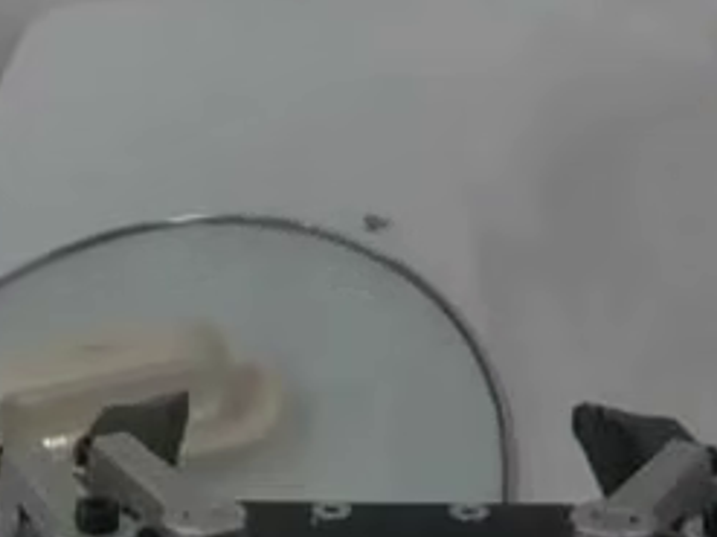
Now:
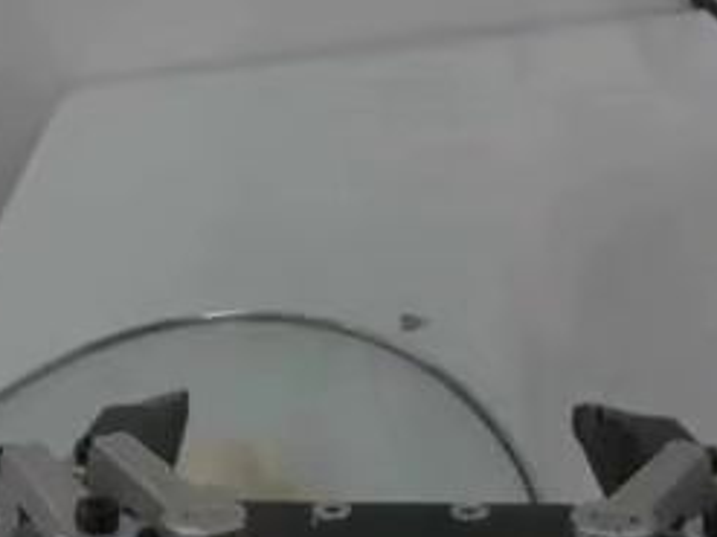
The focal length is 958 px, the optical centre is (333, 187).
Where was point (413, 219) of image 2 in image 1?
[379, 128]
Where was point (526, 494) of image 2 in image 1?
[482, 377]
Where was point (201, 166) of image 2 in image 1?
[171, 82]
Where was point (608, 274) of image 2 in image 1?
[566, 176]
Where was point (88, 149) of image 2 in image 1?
[59, 67]
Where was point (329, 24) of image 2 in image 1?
out of view
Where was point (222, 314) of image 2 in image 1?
[190, 219]
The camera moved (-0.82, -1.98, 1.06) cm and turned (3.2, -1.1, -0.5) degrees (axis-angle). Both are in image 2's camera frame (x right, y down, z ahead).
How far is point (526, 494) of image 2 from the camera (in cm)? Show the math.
Same point in image 1: (482, 377)
Lens distortion: small
Corrected for the turn = (482, 377) rotated by (-3.2, 1.1, 0.5) degrees = (501, 435)
Disparity in y = 435 - 494 = -59 px
Pixels from centre = 435 - 187 = 248 px
Depth = (focal length * move down - pixels from centre * move ahead) / disparity = (958 * (-1.98) - 248 * 1.06) / (-59) = (-1896.84 - 262.88) / (-59) = -2159.72 / (-59) = 36.6 cm
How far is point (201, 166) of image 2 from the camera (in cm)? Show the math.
Same point in image 1: (171, 82)
Lens distortion: small
Corrected for the turn = (171, 82) rotated by (-3.2, 1.1, 0.5) degrees = (191, 135)
Disparity in y = 135 - 166 = -31 px
Pixels from centre = 135 - 187 = -52 px
Depth = (focal length * move down - pixels from centre * move ahead) / disparity = (958 * (-1.98) - (-52) * 1.06) / (-31) = (-1896.84 - (-55.12)) / (-31) = -1841.72 / (-31) = 59.4 cm
